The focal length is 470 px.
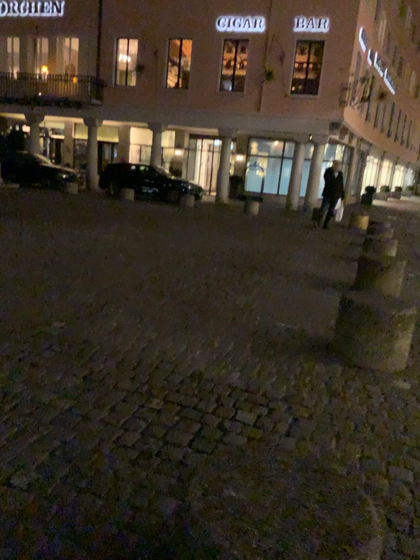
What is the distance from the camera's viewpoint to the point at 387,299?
3025 millimetres

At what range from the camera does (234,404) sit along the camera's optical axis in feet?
7.77

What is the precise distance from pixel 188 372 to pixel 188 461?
53.1 inches

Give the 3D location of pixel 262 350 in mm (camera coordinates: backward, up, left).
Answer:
(-3117, -508, -356)

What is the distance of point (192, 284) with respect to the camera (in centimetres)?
462

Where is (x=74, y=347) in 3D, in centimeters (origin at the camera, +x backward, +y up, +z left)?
(-282, -45, 81)

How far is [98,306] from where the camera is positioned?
361 cm

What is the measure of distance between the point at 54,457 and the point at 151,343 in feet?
4.11

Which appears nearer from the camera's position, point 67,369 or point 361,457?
point 361,457

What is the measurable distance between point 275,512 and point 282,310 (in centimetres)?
299

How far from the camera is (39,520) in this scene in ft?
4.97

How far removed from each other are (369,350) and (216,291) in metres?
1.75

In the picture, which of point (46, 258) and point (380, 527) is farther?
point (46, 258)

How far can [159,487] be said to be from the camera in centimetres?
168

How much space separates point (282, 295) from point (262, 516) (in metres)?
3.48

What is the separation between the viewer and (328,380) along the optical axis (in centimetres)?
279

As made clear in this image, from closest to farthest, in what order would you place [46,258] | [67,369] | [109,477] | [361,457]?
1. [109,477]
2. [361,457]
3. [67,369]
4. [46,258]

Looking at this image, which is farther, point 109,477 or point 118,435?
point 118,435

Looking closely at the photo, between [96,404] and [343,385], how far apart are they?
143 cm

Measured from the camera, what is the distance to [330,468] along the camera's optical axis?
1.31 m

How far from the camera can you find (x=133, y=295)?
4.03m

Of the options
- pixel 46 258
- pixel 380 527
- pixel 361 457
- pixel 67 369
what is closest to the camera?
pixel 380 527

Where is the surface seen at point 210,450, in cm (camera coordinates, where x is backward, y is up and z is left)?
(-145, -55, 0)
